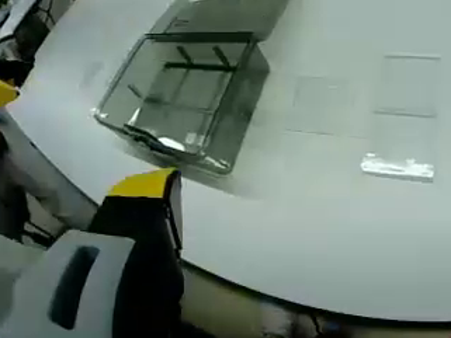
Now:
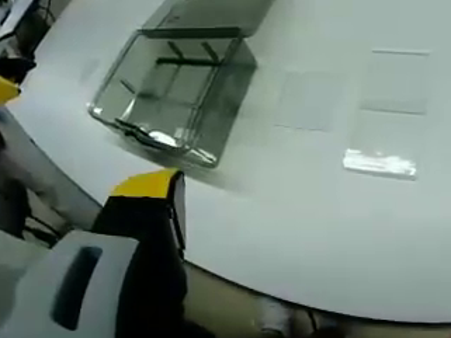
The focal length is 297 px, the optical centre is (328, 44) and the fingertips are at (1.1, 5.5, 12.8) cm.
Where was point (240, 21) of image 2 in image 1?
[252, 26]
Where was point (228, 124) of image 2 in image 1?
[242, 129]
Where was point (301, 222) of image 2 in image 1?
[315, 226]
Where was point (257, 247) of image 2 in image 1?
[269, 252]
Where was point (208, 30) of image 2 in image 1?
[219, 34]
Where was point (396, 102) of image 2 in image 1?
[409, 106]
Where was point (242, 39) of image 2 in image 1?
[255, 44]
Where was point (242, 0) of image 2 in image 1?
[253, 4]
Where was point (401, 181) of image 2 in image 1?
[417, 184]
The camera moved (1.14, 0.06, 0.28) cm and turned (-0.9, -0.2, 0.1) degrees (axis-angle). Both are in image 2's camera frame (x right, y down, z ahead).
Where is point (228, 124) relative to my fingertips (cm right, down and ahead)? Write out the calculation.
Same point in image 1: (242, 129)
Lens distortion: too large to triangulate
Depth by eye ~ 23.0 cm
Right of the camera ~ -8.3 cm
Down from the camera ~ 6.6 cm
Offset = (right, down, depth) - fingertips = (-8.3, 6.6, 23.0) - (1.1, 5.5, 12.8) = (-9.4, 1.1, 10.2) cm
Would closing now pinch that exact spot? no
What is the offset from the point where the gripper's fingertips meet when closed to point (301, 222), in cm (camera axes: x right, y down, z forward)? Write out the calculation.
Same point in image 1: (315, 226)
Lens distortion: too large to triangulate
Depth by eye ~ 17.3 cm
Right of the camera ~ -1.8 cm
Down from the camera ~ 12.0 cm
Offset = (right, down, depth) - fingertips = (-1.8, 12.0, 17.3) - (1.1, 5.5, 12.8) = (-2.9, 6.5, 4.5) cm
Would closing now pinch that exact spot? no
